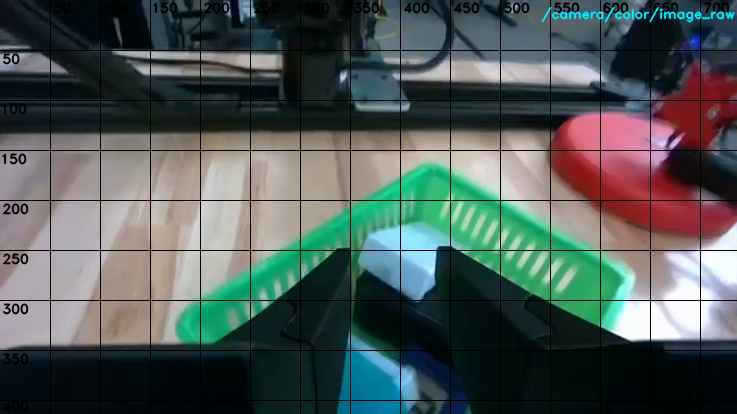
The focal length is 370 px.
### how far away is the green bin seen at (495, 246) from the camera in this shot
20.4cm.

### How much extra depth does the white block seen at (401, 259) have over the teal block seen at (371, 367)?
2.8cm.

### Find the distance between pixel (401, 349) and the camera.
16.6cm.

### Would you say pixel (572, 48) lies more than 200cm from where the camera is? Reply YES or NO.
YES.

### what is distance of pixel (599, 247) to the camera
25.6cm.

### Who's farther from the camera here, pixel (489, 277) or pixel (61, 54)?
Pixel (61, 54).

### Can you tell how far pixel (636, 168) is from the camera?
28.6cm.

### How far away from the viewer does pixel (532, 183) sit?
30.8cm.

